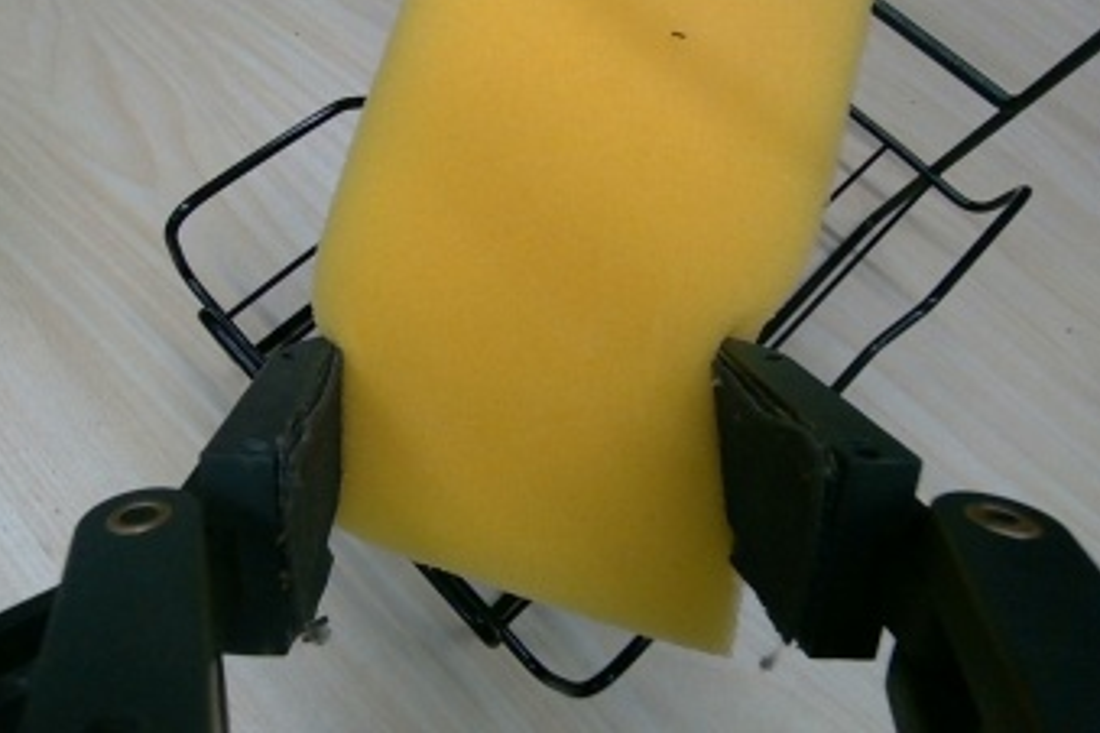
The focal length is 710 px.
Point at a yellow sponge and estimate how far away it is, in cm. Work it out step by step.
Location: (572, 225)
Endpoints: (335, 202), (776, 299)
Apparent size = √((776 − 335)² + (299 − 202)²) = 452 px
Real size ≈ 6.4 cm
Distance = focal length × real size ÷ apparent size = 710 × 6.4 ÷ 452 = 10.1 cm
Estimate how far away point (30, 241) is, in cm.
23.0
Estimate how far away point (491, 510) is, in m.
0.097
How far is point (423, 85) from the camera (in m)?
0.099
